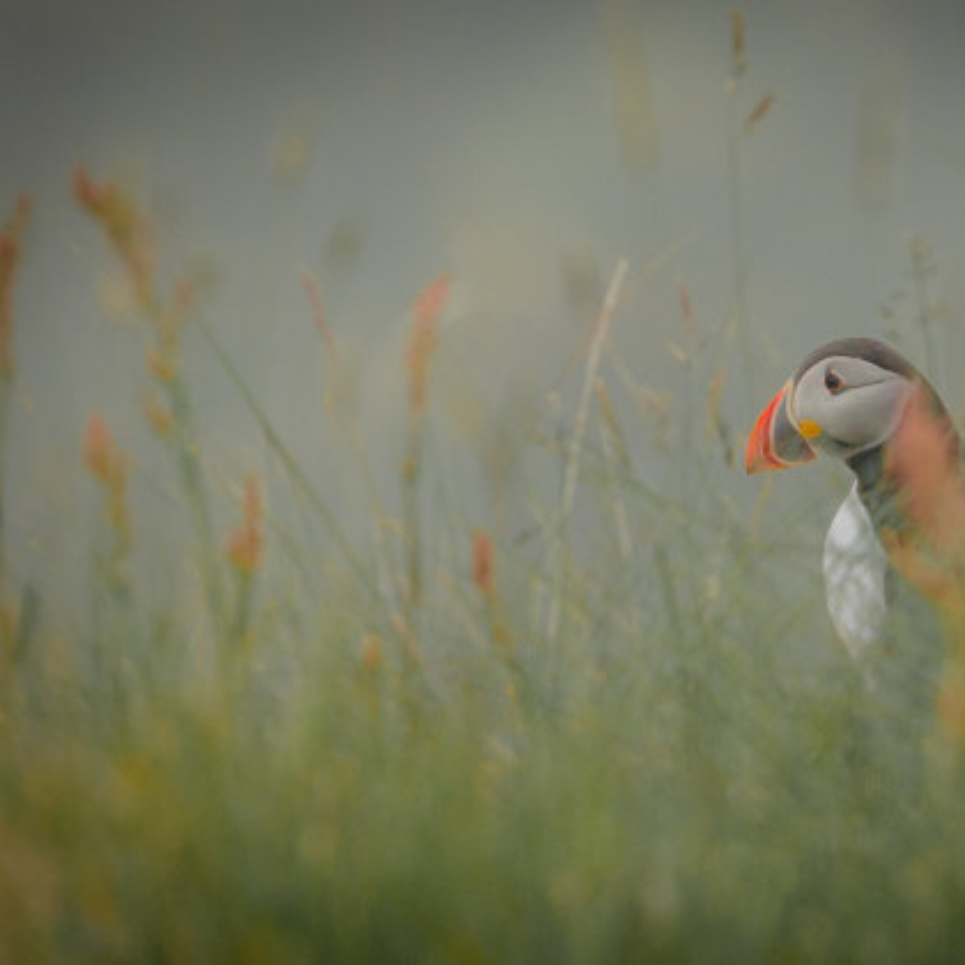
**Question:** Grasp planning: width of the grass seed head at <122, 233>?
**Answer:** 1.6 centimeters

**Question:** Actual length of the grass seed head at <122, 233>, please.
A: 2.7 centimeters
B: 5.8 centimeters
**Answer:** B

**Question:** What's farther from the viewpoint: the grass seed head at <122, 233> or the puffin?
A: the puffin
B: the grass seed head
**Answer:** A

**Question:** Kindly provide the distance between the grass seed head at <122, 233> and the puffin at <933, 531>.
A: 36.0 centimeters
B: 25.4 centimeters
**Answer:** A

